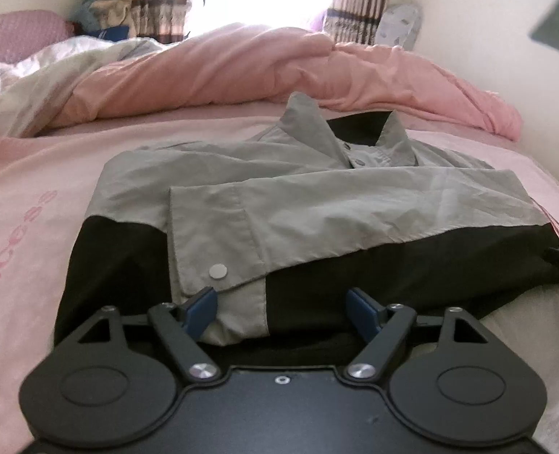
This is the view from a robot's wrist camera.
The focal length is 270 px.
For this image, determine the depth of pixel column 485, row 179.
about 28.9 cm
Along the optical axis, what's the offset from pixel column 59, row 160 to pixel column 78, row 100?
about 9.8 cm
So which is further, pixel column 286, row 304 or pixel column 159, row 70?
pixel column 159, row 70
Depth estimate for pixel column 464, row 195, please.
about 22.2 cm
